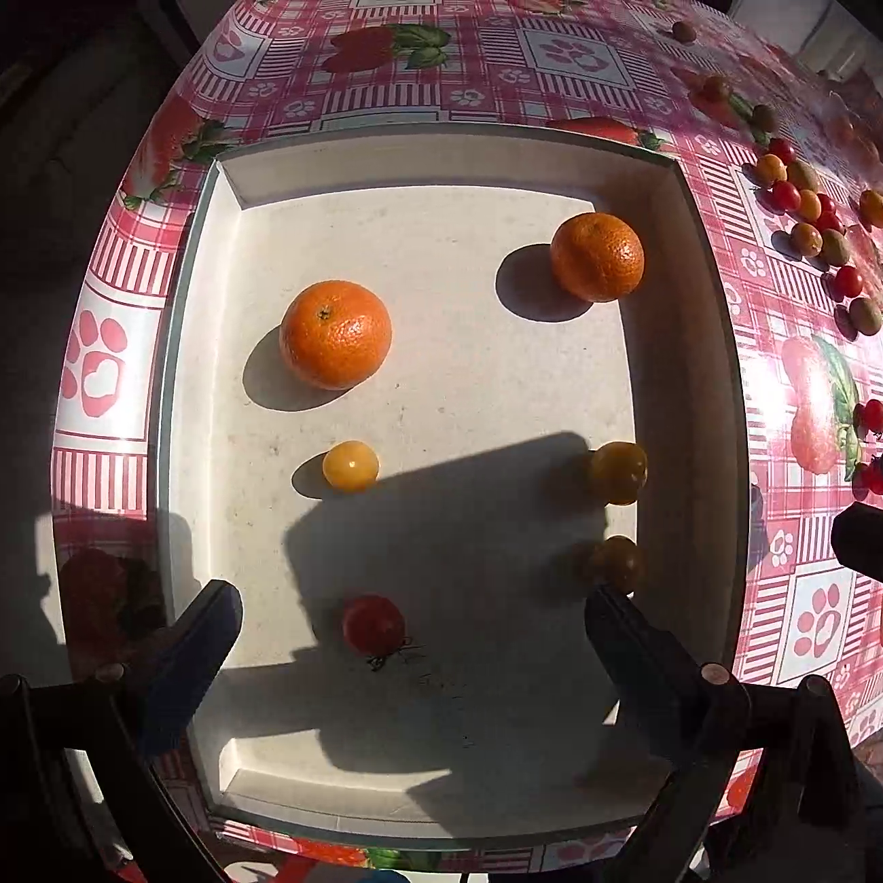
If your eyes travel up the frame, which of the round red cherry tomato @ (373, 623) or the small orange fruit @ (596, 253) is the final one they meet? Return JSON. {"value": "the small orange fruit"}
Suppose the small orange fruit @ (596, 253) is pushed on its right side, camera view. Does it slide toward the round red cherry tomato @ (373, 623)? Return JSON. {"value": "yes"}
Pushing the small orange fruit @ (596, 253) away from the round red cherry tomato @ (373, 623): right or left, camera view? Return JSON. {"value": "right"}
